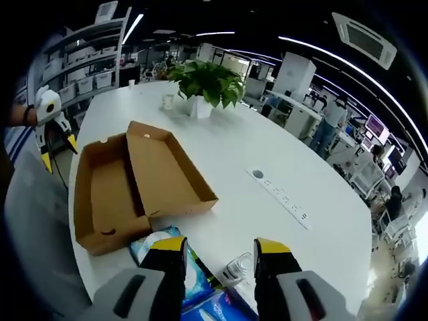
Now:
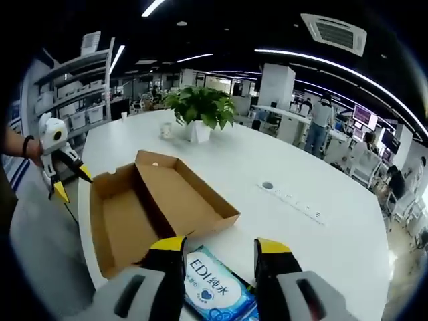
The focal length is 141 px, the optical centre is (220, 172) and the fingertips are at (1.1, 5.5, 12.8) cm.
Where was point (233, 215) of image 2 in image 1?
[212, 199]
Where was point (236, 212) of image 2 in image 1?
[215, 197]
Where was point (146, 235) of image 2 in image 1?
[125, 206]
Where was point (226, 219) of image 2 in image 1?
[204, 203]
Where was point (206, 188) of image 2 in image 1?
[191, 167]
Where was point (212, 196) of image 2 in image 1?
[194, 177]
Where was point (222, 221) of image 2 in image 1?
[199, 204]
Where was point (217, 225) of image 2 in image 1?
[193, 208]
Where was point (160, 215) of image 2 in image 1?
[136, 189]
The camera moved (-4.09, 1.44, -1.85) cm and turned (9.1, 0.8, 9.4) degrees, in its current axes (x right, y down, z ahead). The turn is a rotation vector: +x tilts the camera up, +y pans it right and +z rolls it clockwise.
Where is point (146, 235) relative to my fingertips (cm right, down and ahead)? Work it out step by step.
Same point in image 1: (125, 206)
Lens distortion: too large to triangulate
Depth ≈ 27.1 cm
Right of the camera ≈ -16.9 cm
Down from the camera ≈ 14.4 cm
Offset = (right, down, depth) - fingertips = (-16.9, 14.4, 27.1) - (1.1, 5.5, 12.8) = (-18.0, 8.9, 14.3) cm
Is that point where the fingertips would close? no
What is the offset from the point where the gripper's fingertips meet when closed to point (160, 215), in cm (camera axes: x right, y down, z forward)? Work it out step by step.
Same point in image 1: (136, 189)
Lens distortion: too large to triangulate
Depth ≈ 25.4 cm
Right of the camera ≈ -11.8 cm
Down from the camera ≈ 8.5 cm
Offset = (right, down, depth) - fingertips = (-11.8, 8.5, 25.4) - (1.1, 5.5, 12.8) = (-12.9, 3.0, 12.6) cm
Is that point where the fingertips would close? no
